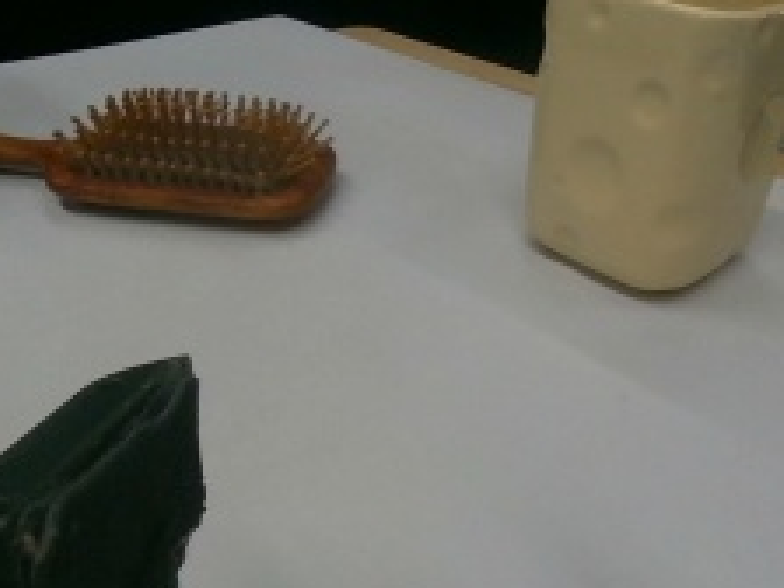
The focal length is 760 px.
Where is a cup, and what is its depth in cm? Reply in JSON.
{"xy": [670, 120], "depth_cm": 26.2}
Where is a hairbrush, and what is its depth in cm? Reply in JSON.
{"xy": [134, 155], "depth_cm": 34.6}
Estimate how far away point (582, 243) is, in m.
0.31
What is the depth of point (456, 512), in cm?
21.3
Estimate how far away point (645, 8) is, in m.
0.25
